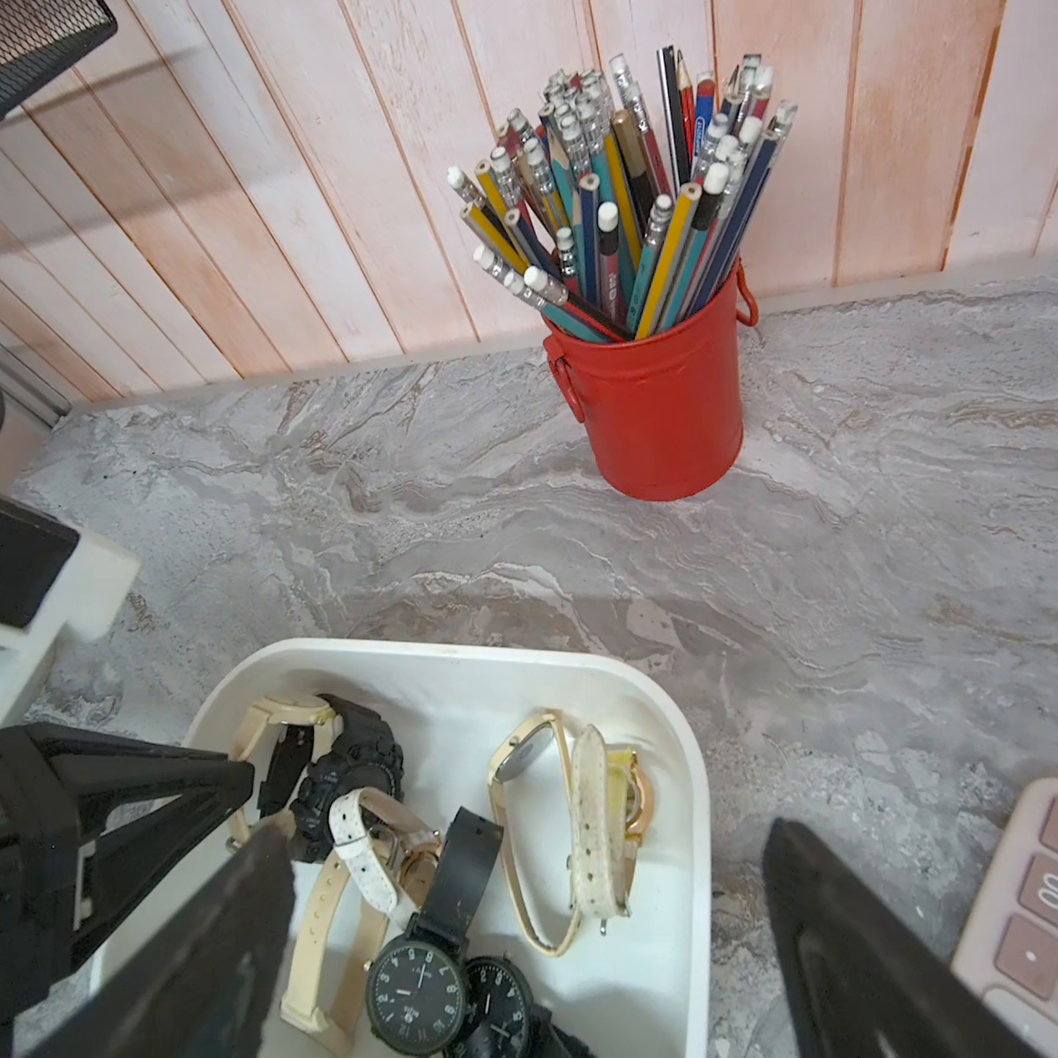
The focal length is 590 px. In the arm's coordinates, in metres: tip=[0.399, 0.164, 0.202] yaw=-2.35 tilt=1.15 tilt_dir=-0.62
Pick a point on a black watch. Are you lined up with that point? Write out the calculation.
Black watch: at (420, 986)
Spot straight below the gripper: (691, 955)
Error right in the picture ≈ -0.105 m
Error up in the picture ≈ -0.009 m
Picture right, in the arm's axes = (cos(yaw), sin(yaw)) = (cos(-2.35), sin(-2.35)) = (-0.703, -0.711)
Picture up, in the arm's axes = (-sin(yaw), cos(yaw)) = (0.711, -0.703)
Move = error right × picture right + error up × picture up = -0.105 × (-0.703, -0.711) + (-0.009) × (0.711, -0.703) = (0.067, 0.081) m
New position = tip + move = (0.399, 0.164) + (0.067, 0.081) = (0.466, 0.245) m
Distance to move = √(0.067² + 0.081²) = 0.105 m
Lined up (within 0.02 m)? 0.105 ≥ 0.02, so no
